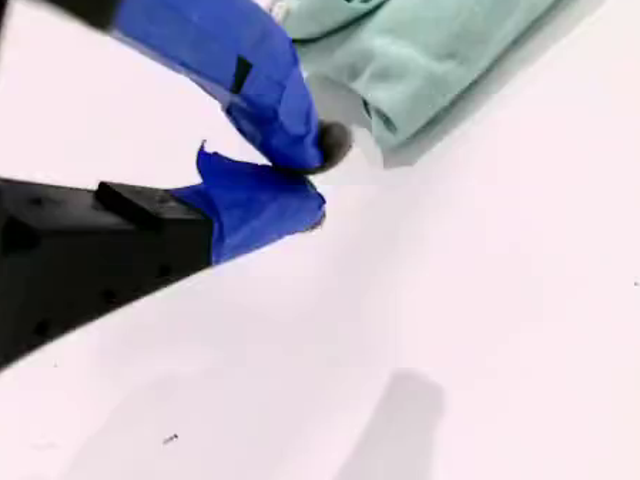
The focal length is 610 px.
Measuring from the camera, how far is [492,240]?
0.187 m

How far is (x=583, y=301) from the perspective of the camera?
15.7cm

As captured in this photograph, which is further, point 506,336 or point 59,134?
point 59,134

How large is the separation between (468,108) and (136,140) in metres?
0.166

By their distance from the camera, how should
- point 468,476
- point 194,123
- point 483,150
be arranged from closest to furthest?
point 468,476 → point 483,150 → point 194,123

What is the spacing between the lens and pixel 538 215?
0.184m

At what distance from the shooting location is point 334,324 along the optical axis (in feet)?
0.649

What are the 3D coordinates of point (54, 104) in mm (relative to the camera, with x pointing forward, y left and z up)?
(369, 151, 87)

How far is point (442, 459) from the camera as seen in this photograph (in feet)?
0.485

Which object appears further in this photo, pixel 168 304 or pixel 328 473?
pixel 168 304

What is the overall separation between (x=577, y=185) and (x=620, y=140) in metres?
0.023

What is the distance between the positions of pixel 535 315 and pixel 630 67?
4.40 inches

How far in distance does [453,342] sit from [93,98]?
0.273 metres

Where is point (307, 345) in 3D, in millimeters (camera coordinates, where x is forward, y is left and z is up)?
(198, 4, -37)

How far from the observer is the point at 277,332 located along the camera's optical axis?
209 mm

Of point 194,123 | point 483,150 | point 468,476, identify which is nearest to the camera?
point 468,476

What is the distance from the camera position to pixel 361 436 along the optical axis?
0.164 metres

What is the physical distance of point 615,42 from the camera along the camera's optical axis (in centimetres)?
21.8

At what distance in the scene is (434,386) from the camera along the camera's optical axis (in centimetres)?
16.2

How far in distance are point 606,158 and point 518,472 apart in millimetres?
108

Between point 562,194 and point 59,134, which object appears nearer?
point 562,194

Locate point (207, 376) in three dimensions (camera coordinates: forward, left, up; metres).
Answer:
(0.211, 0.037, -0.050)
